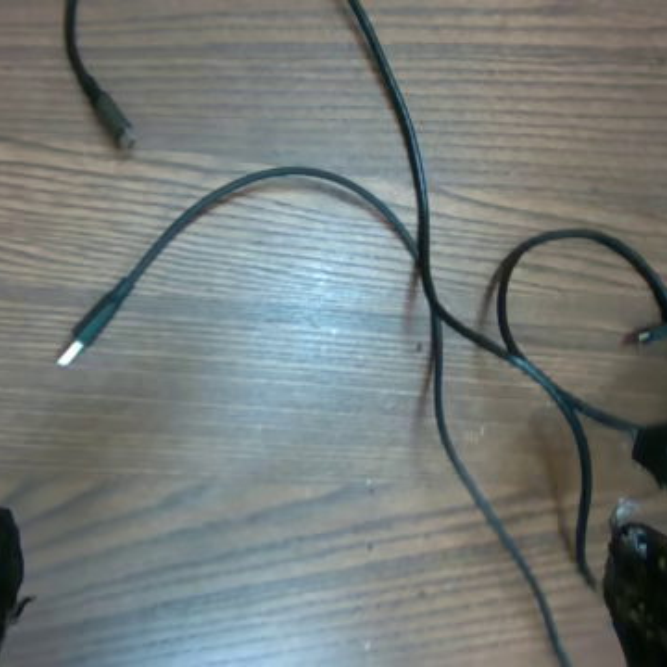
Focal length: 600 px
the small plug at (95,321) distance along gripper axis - 0.183 m.
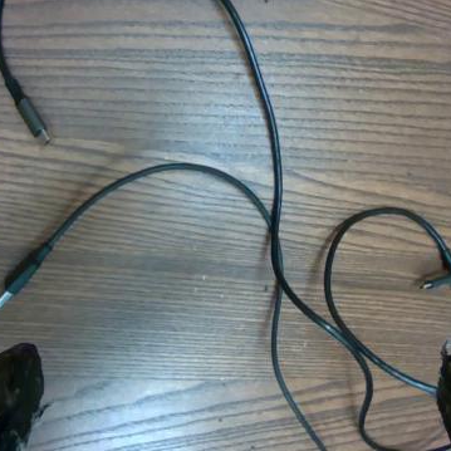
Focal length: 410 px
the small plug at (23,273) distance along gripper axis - 0.144 m.
